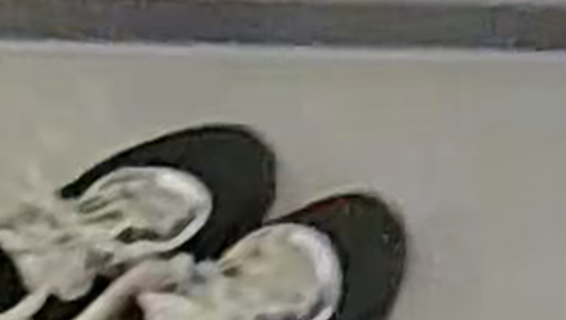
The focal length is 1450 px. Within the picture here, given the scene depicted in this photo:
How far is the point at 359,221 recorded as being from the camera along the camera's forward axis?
0.999 meters

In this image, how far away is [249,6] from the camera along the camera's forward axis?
1.139 meters

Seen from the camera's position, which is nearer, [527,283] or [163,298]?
[163,298]

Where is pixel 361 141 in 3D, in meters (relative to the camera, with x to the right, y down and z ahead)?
(0.061, -0.015, 1.141)

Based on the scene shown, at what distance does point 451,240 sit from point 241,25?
0.235 metres

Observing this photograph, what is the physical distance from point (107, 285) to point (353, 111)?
31.5 centimetres

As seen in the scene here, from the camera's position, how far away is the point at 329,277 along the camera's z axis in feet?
3.217

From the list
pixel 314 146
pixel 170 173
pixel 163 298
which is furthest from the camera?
pixel 314 146

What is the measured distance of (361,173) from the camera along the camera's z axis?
113.4cm

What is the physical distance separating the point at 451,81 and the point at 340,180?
12.0 cm

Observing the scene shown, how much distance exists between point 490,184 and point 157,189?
279 millimetres

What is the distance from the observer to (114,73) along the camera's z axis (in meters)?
1.135

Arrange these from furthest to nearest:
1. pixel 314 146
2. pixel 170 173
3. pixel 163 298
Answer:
pixel 314 146, pixel 170 173, pixel 163 298

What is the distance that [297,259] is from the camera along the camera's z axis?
0.980 metres

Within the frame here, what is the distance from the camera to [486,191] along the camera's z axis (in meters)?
1.141

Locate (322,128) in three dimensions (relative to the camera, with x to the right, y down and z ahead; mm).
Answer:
(31, -25, 1142)

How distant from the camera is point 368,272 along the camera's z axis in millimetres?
980

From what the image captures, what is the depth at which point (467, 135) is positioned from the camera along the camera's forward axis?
1148 millimetres

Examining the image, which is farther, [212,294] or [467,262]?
[467,262]

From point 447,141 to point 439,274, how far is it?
4.13 inches

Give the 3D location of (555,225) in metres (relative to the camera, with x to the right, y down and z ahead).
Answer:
(0.212, 0.051, 1.136)

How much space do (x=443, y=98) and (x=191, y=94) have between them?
200mm

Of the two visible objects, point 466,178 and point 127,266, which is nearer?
point 127,266
